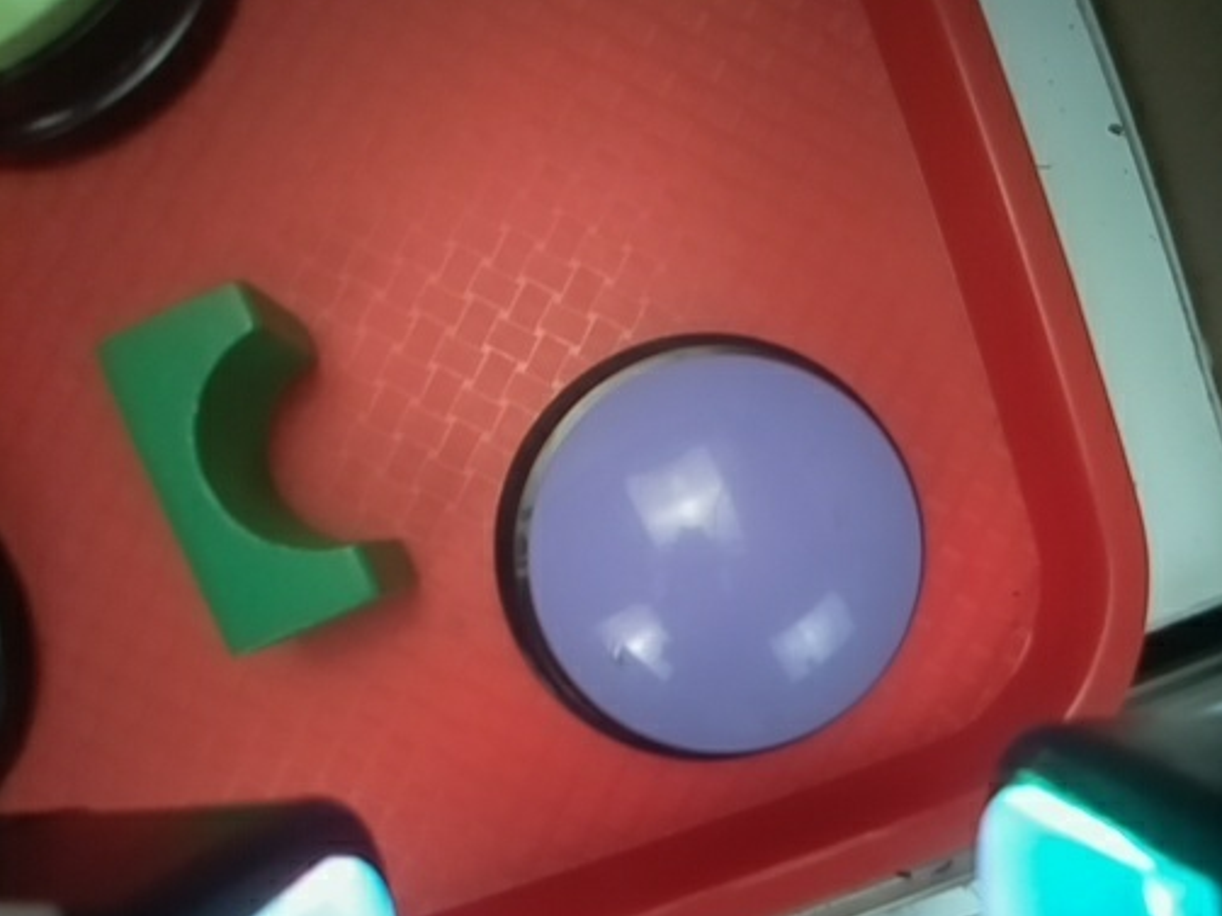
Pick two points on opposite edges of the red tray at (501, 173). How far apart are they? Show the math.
Real span ≈ 23.2 cm
Opposite edges: (4, 536), (1105, 412)
Span in the image = √((1105 - 4)² + (536 - 412)²) = 1108 px
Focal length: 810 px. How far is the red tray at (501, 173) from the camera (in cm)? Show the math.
Distance from the camera = focal length · real span / span in the image = 810 · 23.2 / 1108 = 17.0 cm
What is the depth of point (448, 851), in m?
0.172
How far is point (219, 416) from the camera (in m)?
0.140
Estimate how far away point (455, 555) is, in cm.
16.8
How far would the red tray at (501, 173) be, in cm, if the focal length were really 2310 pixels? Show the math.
Distance from the camera = focal length · real span / span in the image = 2310 · 23.2 / 1108 = 48.4 cm
